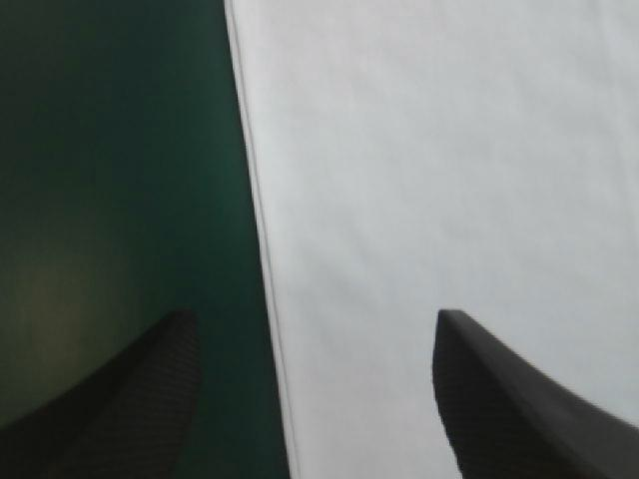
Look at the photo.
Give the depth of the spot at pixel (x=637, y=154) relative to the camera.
0.222 metres.
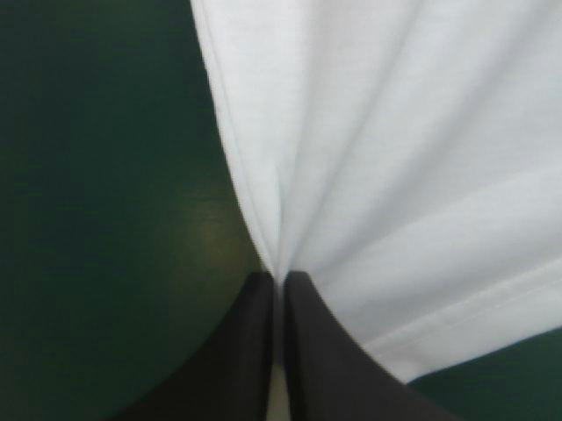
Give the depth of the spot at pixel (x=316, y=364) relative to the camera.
0.074 metres.
